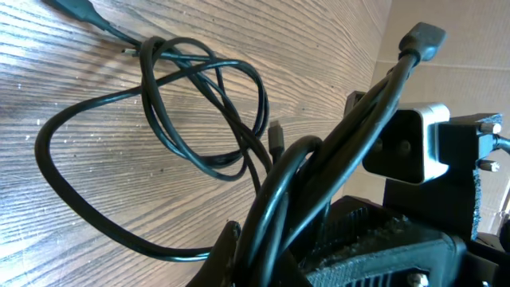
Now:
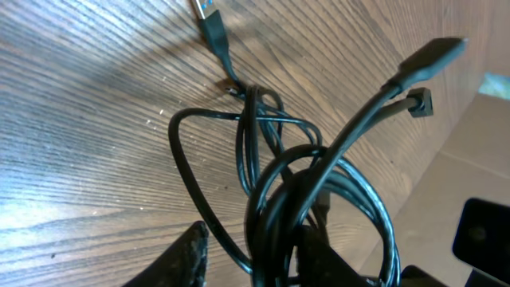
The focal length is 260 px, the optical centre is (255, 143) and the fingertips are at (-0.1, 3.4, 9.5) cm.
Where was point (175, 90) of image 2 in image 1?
[43, 94]
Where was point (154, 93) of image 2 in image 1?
[16, 106]
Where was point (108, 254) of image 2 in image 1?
[60, 278]
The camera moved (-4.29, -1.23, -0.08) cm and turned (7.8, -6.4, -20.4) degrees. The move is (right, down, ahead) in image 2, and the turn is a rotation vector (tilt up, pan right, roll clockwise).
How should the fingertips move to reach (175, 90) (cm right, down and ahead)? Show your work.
Match in image 1: (43, 94)
Lens distortion: small
Corrected for the turn = (43, 94) rotated by (-7.8, 6.4, 20.4) degrees = (113, 73)
Parallax in x = 113 - 175 = -62 px
Pixels from centre = 113 - 255 = -142 px
Depth = (focal length × move right - pixels from centre × move ahead) / parallax = (260 × (-4.29) - (-142) × (-0.08)) / (-62) = (-1115.4 - 11.36) / (-62) = -1126.76 / (-62) = 18.2 cm
Right of the camera = (x - centre x) × depth / focal length = (175 - 255) × 18.2 / 260 = -5.6 cm
Down from the camera = (y - centre y) × depth / focal length = (90 - 143) × 18.2 / 260 = -3.7 cm
Offset = (right, down, depth) - fingertips = (-5.6, -3.7, 18.2) - (-0.1, 3.4, 9.5) = (-5.5, -7.1, 8.7) cm
Would closing now pinch that exact spot? no
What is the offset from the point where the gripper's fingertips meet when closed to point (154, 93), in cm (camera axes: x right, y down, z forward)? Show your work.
Match in image 1: (16, 106)
Lens distortion: small
Corrected for the turn = (16, 106) rotated by (-7.8, 6.4, 20.4) degrees = (88, 75)
Parallax in x = 88 - 154 = -66 px
Pixels from centre = 88 - 255 = -167 px
Depth = (focal length × move right - pixels from centre × move ahead) / parallax = (260 × (-4.29) - (-167) × (-0.08)) / (-66) = (-1115.4 - 13.36) / (-66) = -1128.76 / (-66) = 17.1 cm
Right of the camera = (x - centre x) × depth / focal length = (154 - 255) × 17.1 / 260 = -6.6 cm
Down from the camera = (y - centre y) × depth / focal length = (93 - 143) × 17.1 / 260 = -3.3 cm
Offset = (right, down, depth) - fingertips = (-6.6, -3.3, 17.1) - (-0.1, 3.4, 9.5) = (-6.5, -6.7, 7.6) cm
Would closing now pinch that exact spot? no
